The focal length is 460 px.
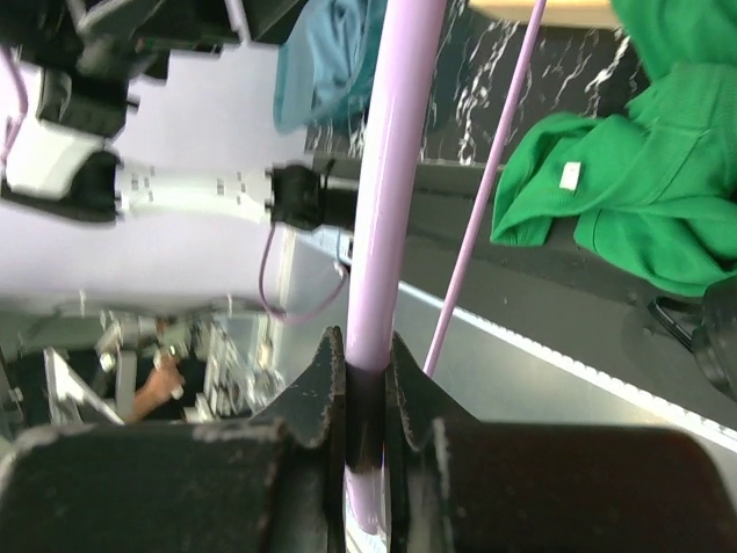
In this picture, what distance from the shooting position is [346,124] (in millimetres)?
787

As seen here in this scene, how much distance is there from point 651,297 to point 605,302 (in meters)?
0.036

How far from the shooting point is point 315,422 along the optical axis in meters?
0.076

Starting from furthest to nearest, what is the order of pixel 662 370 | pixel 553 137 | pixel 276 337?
1. pixel 276 337
2. pixel 553 137
3. pixel 662 370

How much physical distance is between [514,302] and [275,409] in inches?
15.15

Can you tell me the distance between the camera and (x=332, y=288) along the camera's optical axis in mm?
787

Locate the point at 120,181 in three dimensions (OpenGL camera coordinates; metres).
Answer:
(-0.309, 0.118, -0.565)

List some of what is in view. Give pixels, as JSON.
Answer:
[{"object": "lavender hanger", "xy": [387, 172]}]

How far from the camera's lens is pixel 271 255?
971 mm

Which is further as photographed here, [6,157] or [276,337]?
[276,337]

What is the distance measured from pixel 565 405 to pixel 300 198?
0.417 m

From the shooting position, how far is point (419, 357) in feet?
1.836

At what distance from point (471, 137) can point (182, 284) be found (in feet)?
2.145

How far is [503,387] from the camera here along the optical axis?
0.441 m

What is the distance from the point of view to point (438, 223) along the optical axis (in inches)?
21.57

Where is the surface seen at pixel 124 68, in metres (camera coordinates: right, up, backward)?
(-0.169, 0.144, -0.316)

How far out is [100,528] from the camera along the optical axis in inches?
1.16

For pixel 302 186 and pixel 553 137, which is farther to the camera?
pixel 302 186
